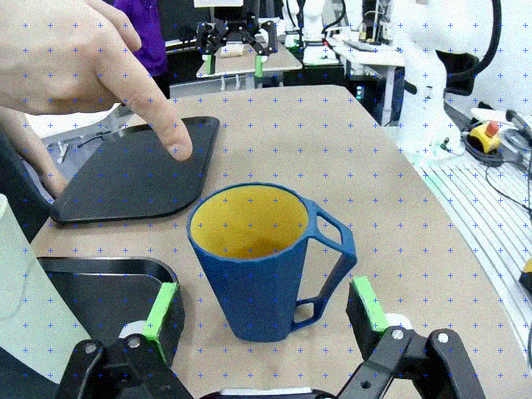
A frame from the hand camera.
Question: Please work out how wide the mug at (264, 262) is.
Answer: 9.4 cm

